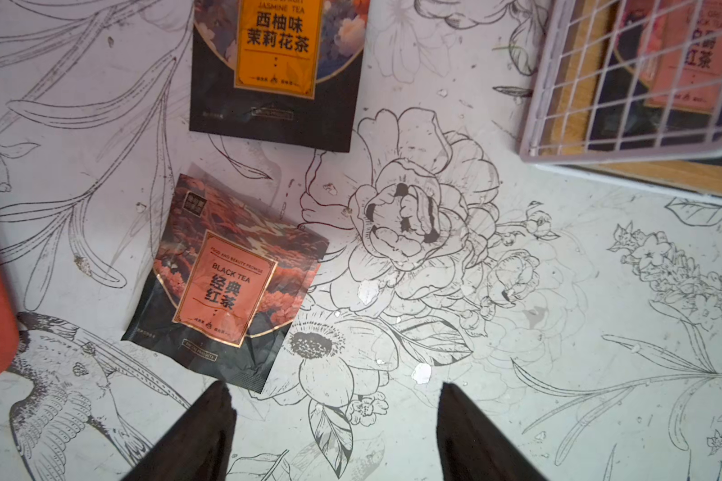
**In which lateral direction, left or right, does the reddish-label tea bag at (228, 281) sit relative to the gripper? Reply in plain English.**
To reach the reddish-label tea bag at (228, 281), the hand has to go left.

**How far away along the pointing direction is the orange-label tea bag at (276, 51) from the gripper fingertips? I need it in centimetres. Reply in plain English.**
The fingertips would come level with the orange-label tea bag at (276, 51) after a forward move of 9.5 centimetres.

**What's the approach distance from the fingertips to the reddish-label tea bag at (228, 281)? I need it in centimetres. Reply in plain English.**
For the fingertips to be even with the reddish-label tea bag at (228, 281), the arm must advance 6.2 centimetres.

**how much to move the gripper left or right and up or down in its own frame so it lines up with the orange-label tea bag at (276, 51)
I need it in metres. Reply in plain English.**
To center the orange-label tea bag at (276, 51) on the tool axis, the gripper moves 0.028 metres left and 0.093 metres up.

